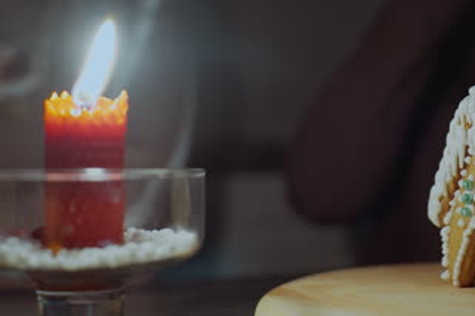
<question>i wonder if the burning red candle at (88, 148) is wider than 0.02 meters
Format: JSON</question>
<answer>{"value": true}</answer>
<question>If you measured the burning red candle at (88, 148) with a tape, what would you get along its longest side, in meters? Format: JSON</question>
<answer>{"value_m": 0.10}</answer>
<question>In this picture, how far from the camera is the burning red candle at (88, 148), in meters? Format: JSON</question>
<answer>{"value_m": 0.58}</answer>
